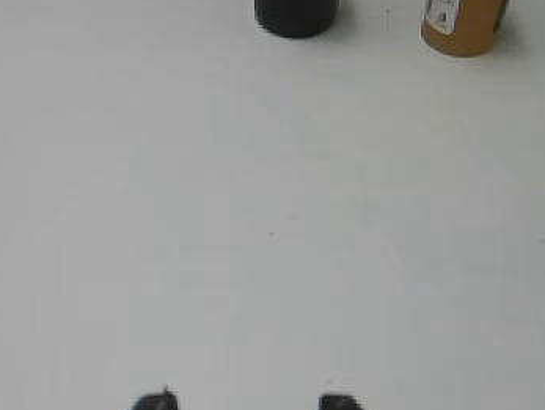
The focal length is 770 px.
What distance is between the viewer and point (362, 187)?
17.60 inches

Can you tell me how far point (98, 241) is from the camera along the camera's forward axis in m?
0.413

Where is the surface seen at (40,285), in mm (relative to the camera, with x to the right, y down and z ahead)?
(-120, 41, 393)

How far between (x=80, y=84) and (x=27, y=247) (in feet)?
0.454

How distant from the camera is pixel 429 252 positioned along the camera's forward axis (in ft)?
1.363

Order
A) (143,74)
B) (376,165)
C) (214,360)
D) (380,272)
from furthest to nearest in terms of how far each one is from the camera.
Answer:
(143,74) → (376,165) → (380,272) → (214,360)

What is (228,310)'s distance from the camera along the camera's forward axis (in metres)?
0.386

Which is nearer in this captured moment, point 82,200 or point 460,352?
point 460,352

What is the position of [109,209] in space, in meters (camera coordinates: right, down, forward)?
(-0.092, 0.003, 0.429)

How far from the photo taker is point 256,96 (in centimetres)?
49.9

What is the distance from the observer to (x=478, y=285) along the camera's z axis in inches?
15.83

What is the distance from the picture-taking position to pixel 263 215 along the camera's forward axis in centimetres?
43.0

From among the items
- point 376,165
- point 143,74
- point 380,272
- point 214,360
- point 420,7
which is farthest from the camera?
point 420,7

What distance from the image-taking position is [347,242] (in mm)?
419

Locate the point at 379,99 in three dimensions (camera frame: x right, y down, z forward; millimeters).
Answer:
(67, -66, 499)

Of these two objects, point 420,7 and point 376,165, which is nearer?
point 376,165

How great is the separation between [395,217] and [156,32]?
0.225 m

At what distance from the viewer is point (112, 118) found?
1.576 feet

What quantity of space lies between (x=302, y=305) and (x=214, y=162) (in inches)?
4.47

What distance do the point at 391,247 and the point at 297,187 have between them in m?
0.066

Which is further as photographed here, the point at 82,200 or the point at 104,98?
the point at 104,98

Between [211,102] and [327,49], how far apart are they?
9.5 centimetres

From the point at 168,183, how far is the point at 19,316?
0.116m
